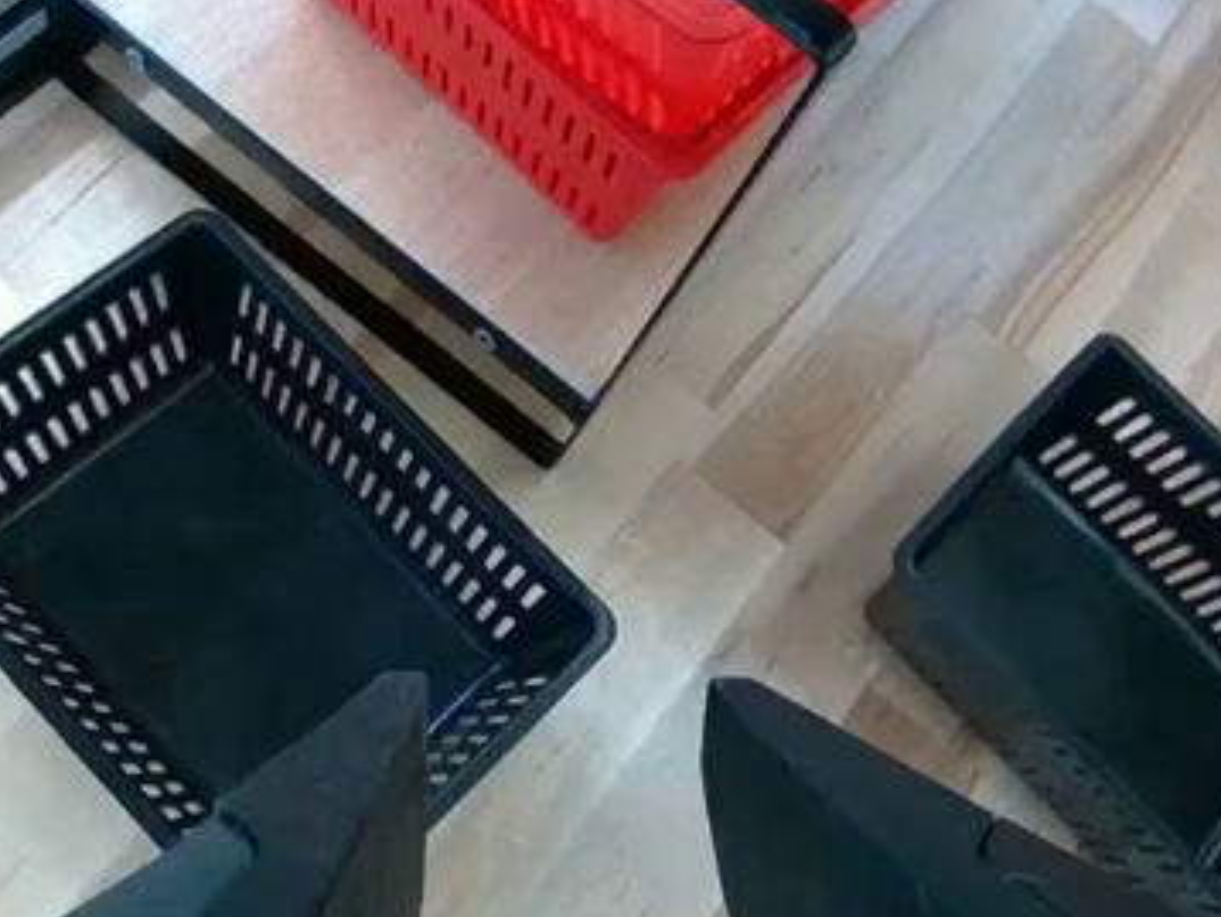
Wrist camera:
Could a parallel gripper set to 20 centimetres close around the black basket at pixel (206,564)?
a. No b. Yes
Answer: b
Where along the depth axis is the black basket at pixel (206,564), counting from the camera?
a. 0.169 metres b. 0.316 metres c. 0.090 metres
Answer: b
